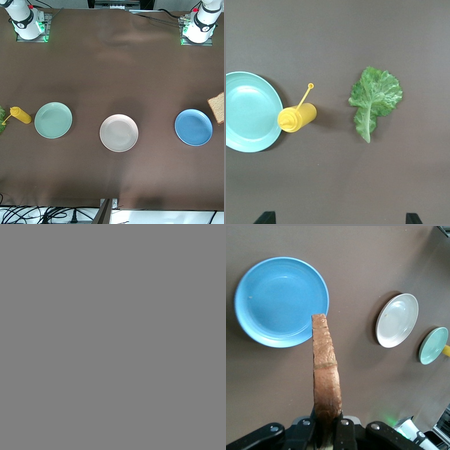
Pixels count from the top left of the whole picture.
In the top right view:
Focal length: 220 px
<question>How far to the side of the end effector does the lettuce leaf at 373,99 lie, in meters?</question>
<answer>0.052 m right</answer>
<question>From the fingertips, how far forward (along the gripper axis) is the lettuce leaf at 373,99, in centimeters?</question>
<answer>37.1 cm</answer>
